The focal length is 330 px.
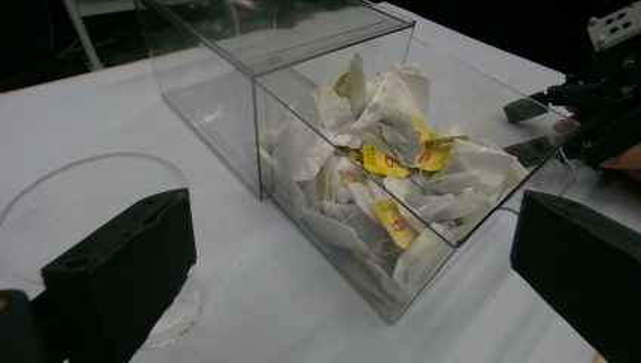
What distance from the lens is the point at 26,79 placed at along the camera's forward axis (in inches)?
55.59

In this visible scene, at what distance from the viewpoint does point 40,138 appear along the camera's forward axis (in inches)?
11.58

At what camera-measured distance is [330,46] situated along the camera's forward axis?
22.1 centimetres

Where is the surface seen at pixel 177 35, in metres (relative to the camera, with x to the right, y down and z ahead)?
(-0.106, -0.109, 0.243)

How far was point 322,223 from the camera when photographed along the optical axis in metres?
0.214

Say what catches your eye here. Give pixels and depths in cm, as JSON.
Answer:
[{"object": "tea bags", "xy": [378, 161], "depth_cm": 23.1}, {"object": "box wall", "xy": [229, 114], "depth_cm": 23.5}, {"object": "cup", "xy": [82, 201], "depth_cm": 16.1}]

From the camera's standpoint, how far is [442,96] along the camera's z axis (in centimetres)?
26.7

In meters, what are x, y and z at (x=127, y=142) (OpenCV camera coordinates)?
(-0.177, -0.036, 0.300)

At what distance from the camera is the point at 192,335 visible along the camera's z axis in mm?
193

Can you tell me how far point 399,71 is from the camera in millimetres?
266

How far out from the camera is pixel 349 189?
195mm

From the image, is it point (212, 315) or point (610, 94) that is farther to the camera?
point (610, 94)

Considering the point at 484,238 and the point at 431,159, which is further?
the point at 484,238

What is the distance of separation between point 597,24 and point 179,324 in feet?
1.236

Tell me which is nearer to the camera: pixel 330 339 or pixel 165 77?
pixel 330 339

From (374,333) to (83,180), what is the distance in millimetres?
181

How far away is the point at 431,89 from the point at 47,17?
6.390ft

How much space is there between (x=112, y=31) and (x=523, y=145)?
2.293m
